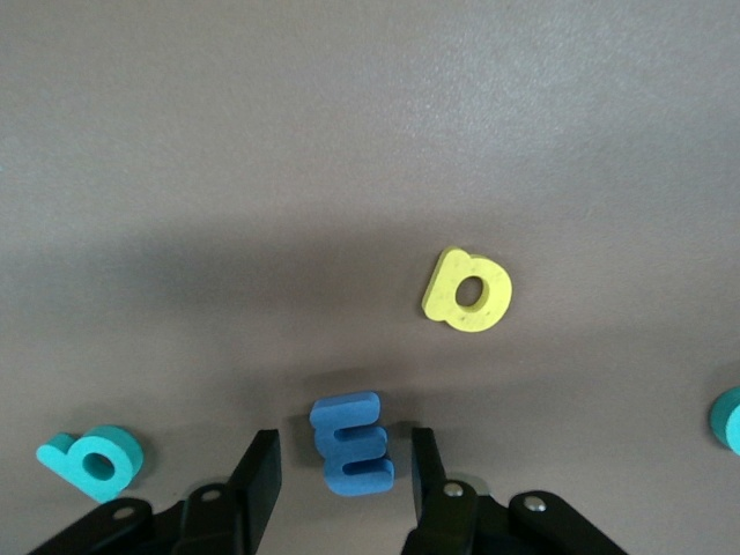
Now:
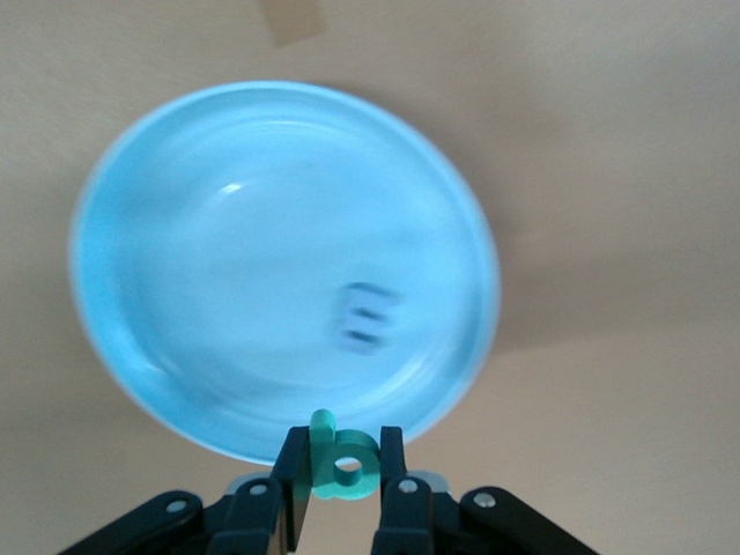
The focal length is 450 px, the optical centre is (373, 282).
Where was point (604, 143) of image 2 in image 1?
out of view
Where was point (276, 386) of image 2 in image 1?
out of view
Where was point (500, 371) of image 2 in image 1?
out of view
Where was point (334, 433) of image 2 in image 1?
moved
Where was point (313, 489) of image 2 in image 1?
on the gripper
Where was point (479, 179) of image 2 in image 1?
out of view
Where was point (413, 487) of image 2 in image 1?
on the gripper
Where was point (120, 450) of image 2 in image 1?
out of view
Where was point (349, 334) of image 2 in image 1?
out of view
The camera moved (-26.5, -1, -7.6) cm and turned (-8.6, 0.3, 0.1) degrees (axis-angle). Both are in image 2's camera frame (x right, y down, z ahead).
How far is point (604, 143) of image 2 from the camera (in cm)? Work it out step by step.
Same point in image 1: out of view, so can't triangulate
Estimated depth ≈ 20.5 cm
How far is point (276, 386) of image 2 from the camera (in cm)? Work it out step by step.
Same point in image 1: out of view, so can't triangulate
Estimated depth ≈ 25.2 cm
